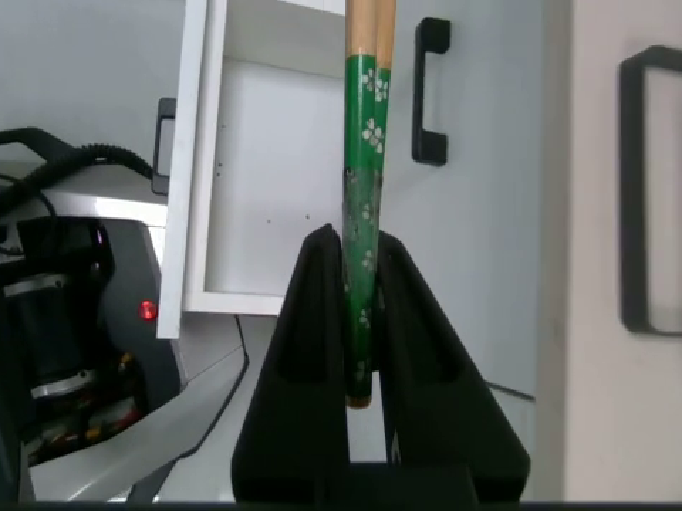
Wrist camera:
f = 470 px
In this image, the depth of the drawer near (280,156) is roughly 57.9 cm.
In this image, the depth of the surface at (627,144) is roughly 19.8 cm.
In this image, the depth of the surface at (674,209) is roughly 20.1 cm.
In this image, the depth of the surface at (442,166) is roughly 32.6 cm.
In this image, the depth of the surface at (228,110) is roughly 56.7 cm.
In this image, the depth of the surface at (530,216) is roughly 23.6 cm.
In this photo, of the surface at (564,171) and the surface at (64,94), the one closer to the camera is the surface at (564,171).
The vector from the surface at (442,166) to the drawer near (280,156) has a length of 29.9 cm.
